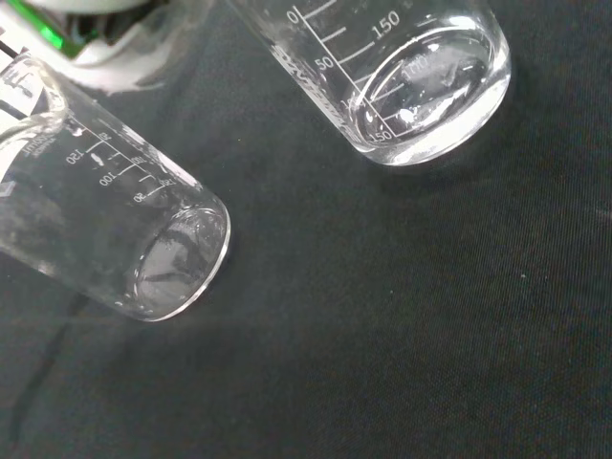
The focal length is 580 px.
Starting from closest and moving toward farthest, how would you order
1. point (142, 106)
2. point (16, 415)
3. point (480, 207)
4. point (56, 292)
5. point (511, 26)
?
point (480, 207)
point (511, 26)
point (16, 415)
point (56, 292)
point (142, 106)

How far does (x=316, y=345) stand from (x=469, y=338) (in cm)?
5.1

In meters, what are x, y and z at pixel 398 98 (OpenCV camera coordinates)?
(0.028, -0.042, 0.185)

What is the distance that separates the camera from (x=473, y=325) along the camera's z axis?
6.24 inches

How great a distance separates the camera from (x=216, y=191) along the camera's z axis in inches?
10.74

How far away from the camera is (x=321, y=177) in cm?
23.2

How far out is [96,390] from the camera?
246 millimetres

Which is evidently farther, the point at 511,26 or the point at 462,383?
the point at 511,26

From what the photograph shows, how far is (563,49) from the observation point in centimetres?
19.1

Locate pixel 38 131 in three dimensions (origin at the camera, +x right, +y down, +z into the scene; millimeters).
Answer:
(-84, -31, 183)

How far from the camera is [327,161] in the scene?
0.235 m

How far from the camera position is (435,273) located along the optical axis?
0.175m

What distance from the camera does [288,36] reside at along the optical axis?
0.557ft

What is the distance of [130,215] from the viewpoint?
0.216 meters

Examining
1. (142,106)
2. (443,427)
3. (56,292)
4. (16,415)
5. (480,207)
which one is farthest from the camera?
(142,106)

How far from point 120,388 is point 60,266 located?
60 millimetres

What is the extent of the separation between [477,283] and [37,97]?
14.6 centimetres

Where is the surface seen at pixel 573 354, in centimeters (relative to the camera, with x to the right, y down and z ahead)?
(6.2, 2.9, 13.9)

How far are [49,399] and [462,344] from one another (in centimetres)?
19.4

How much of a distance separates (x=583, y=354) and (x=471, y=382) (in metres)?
0.028

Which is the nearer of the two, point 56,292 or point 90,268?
point 90,268

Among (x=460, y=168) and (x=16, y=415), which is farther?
(x=16, y=415)

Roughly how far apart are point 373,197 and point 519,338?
7.7 centimetres
